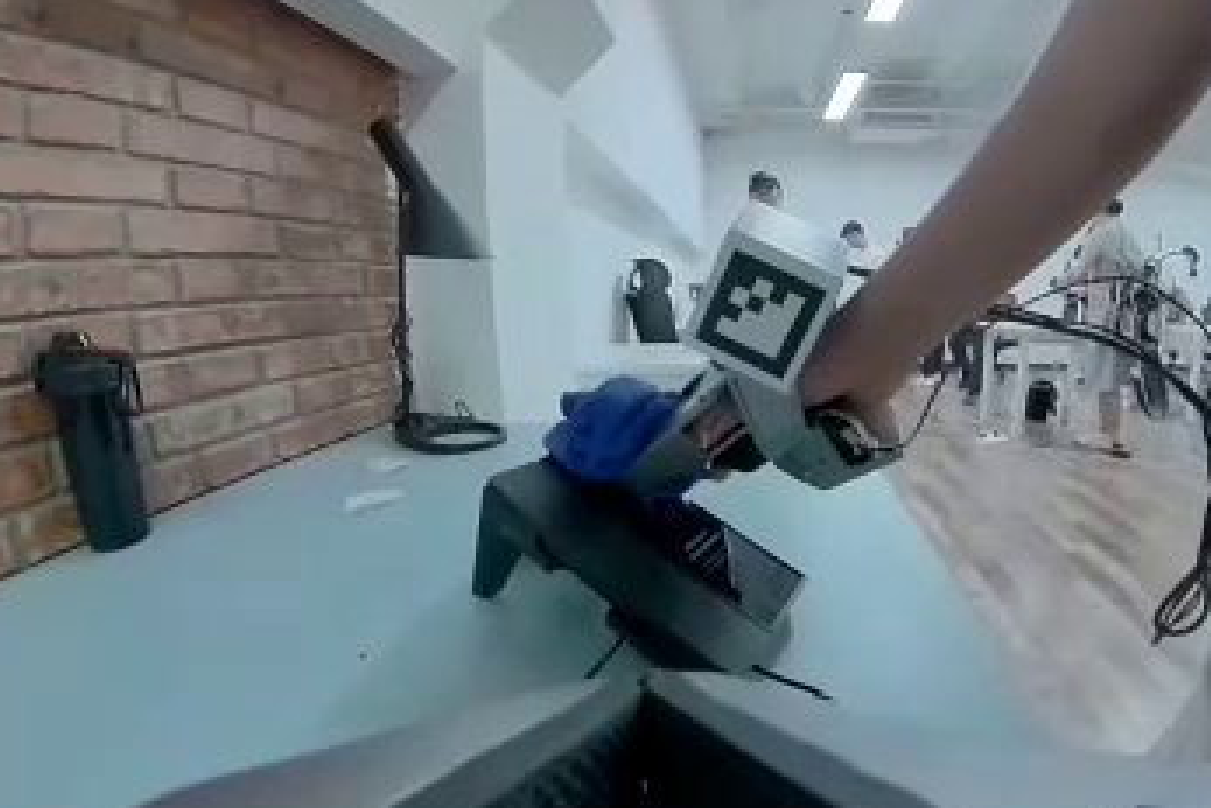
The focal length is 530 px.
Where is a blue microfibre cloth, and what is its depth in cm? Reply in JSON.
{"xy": [610, 421], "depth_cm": 34.1}
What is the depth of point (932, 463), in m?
3.380
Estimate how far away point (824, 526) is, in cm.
49.2
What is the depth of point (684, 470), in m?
0.325
